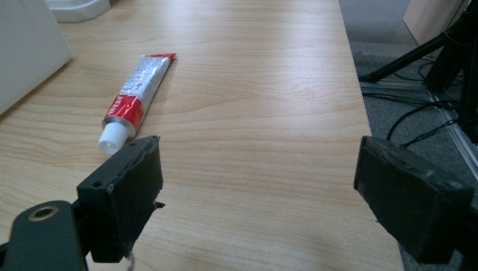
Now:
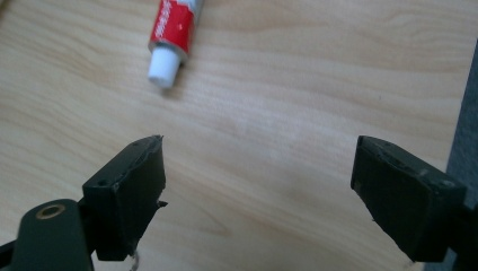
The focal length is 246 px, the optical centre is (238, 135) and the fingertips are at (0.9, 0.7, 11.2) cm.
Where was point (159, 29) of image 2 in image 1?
[111, 111]
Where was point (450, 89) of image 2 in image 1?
[356, 119]
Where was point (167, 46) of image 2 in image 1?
[117, 121]
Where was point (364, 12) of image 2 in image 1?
[274, 88]
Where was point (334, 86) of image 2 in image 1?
[261, 133]
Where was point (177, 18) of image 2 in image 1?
[126, 103]
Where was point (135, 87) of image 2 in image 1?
[89, 162]
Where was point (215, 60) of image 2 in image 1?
[161, 133]
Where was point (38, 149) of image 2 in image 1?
out of view
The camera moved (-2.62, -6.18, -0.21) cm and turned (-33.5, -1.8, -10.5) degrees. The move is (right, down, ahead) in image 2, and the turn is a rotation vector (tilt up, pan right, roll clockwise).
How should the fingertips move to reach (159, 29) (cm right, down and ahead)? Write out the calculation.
Same point in image 1: (111, 111)
Lens distortion: small
Without the rotation = (111, 111) rotated by (33.5, 1.8, 10.5) degrees = (107, -95)
Disparity in y = -95 - 29 = -124 px
Pixels from centre = -95 - 135 = -230 px
Depth = (focal length × move down - pixels from centre × move ahead) / disparity = (246 × (-6.18) - (-230) × (-0.21)) / (-124) = (-1520.28 - 48.3) / (-124) = -1568.58 / (-124) = 12.6 cm
Right of the camera = (x - centre x) × depth / focal length = (159 - 238) × 12.6 / 246 = -4.0 cm
Down from the camera = (y - centre y) × depth / focal length = (29 - 135) × 12.6 / 246 = -5.4 cm
From the fingertips = (right, down, depth) - fingertips = (-4.0, -5.4, 12.6) - (0.9, 0.7, 11.2) = (-4.9, -6.1, 1.4) cm
Would the fingertips close on that exact spot? no
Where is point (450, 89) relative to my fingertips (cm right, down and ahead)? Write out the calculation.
Same point in image 1: (356, 119)
Lens distortion: small
Without the rotation = (356, 119) rotated by (33.5, 1.8, 10.5) degrees = (409, -21)
Disparity in y = -21 - 89 = -110 px
Pixels from centre = -21 - 135 = -156 px
Depth = (focal length × move down - pixels from centre × move ahead) / disparity = (246 × (-6.18) - (-156) × (-0.21)) / (-110) = (-1520.28 - 32.76) / (-110) = -1553.04 / (-110) = 14.1 cm
Right of the camera ≈ 12.3 cm
Down from the camera ≈ -2.6 cm
From the fingertips = (right, down, depth) - fingertips = (12.3, -2.6, 14.1) - (0.9, 0.7, 11.2) = (11.4, -3.3, 2.9) cm
Would the fingertips close on that exact spot? no
